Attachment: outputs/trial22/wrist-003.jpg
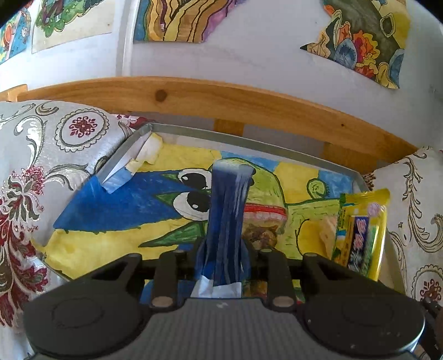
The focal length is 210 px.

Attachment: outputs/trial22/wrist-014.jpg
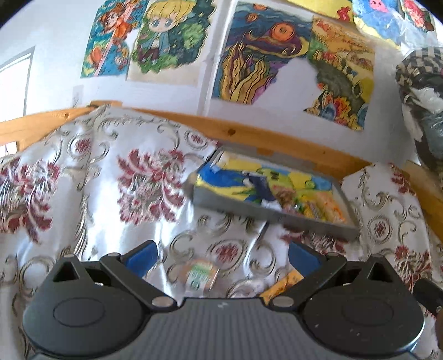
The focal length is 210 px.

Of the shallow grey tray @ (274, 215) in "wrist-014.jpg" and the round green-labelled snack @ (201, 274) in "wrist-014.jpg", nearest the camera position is the round green-labelled snack.
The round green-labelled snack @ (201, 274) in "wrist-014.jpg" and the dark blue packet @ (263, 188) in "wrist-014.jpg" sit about 26 centimeters from each other.
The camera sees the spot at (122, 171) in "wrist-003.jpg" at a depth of 23 centimeters.
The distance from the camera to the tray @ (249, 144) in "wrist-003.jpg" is 30 centimeters.
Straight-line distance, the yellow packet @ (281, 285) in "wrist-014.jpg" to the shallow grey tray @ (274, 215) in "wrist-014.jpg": 13 centimeters.
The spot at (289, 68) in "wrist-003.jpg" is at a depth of 30 centimeters.
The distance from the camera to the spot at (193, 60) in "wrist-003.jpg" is 29 centimeters.
